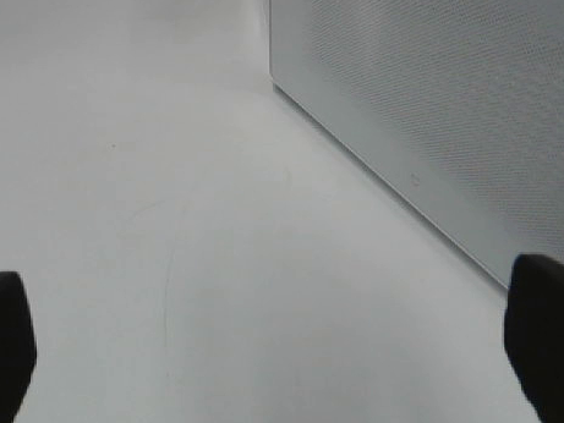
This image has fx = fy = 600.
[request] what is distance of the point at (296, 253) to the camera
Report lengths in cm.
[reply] 43.4 cm
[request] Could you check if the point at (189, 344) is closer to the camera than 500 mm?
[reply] Yes
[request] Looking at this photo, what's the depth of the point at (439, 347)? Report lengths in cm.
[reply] 38.9 cm
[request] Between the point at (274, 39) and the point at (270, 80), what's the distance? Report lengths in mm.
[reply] 56 mm
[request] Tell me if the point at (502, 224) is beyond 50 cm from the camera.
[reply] No
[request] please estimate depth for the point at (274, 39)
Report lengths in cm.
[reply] 50.4 cm
